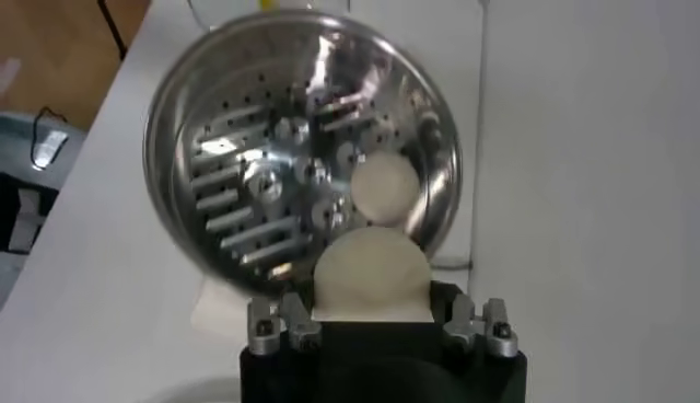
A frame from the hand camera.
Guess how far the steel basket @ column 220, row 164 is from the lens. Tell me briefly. It's roughly 0.381 metres from the lens.
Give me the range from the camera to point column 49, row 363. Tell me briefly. Point column 49, row 363 sits about 0.415 metres away.
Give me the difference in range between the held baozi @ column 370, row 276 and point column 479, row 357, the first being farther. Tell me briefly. Approximately 0.073 metres.
